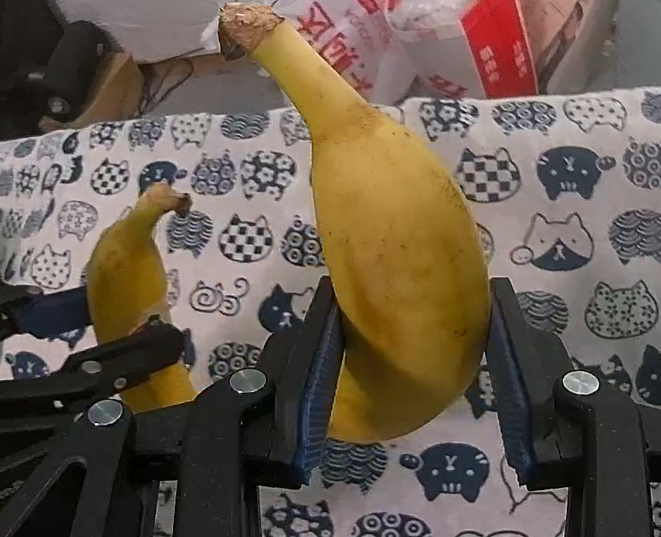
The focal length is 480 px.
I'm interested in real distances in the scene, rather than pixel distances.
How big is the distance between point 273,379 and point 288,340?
14mm

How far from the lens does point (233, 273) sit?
0.328 meters

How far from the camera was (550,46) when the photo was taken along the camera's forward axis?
2.074ft

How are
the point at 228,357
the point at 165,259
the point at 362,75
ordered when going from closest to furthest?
the point at 228,357 < the point at 165,259 < the point at 362,75

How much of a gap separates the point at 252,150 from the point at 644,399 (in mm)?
304

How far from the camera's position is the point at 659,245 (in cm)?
23.8

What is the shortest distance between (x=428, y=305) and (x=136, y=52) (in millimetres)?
1171

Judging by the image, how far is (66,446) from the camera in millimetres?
69

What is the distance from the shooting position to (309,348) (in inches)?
3.76

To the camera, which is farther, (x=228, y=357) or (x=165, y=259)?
(x=165, y=259)

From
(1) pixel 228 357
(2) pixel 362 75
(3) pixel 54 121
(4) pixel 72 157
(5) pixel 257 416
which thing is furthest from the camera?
(3) pixel 54 121

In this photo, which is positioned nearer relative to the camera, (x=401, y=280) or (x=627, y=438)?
(x=627, y=438)

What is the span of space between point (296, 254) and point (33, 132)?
988mm

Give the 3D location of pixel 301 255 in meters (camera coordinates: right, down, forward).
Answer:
(-0.019, -0.008, 0.317)

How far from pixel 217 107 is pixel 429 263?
965 mm

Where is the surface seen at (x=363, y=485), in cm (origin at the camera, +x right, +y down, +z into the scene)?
(1.4, 12.1, 24.7)

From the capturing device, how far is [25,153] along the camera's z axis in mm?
448

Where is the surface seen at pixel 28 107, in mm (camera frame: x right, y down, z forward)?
(-731, -325, 928)

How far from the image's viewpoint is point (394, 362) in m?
0.106

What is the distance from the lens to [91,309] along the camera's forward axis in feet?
0.584

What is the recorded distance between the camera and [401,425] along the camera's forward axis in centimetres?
12.5

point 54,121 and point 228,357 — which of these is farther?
point 54,121

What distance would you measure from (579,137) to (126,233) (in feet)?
0.837
